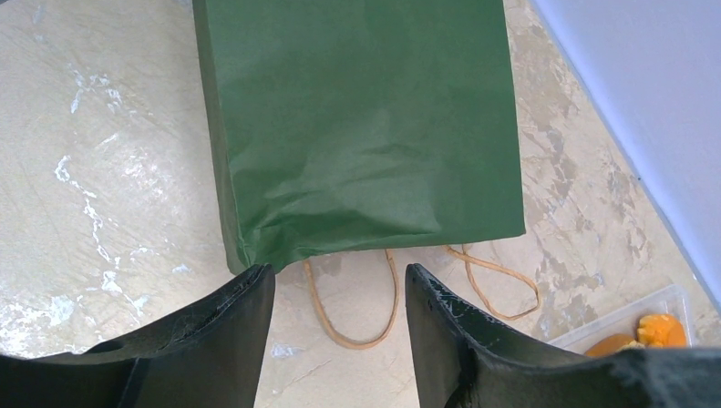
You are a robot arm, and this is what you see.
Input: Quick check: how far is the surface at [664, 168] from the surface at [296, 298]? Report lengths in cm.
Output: ~49.8 cm
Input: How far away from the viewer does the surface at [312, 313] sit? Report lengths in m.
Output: ~0.341 m
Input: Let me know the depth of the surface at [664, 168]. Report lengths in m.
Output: ~0.507 m
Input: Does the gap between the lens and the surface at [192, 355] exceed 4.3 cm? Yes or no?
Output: yes
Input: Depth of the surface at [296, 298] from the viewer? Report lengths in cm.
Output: ~33.6 cm
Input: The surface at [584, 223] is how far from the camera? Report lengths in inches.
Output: ~18.6 in
